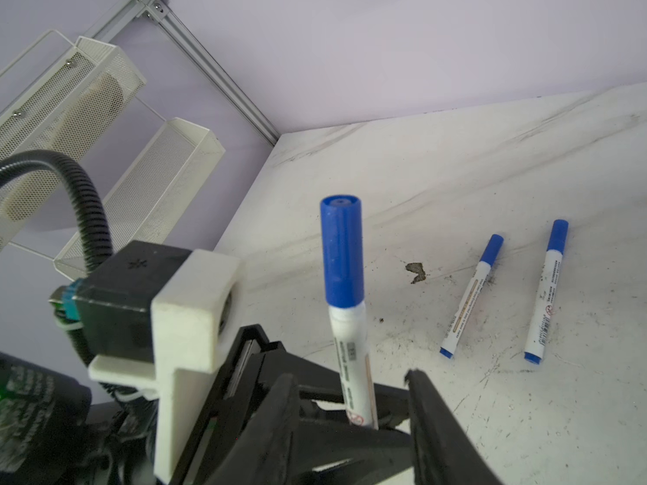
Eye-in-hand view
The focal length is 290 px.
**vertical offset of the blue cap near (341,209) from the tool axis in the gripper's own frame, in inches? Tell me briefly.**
It's 2.0 inches up in the gripper's frame.

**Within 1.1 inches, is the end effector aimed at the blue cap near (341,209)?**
no

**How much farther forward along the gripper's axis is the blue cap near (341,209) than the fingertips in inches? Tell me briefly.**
Roughly 0.7 inches ahead of the tips.

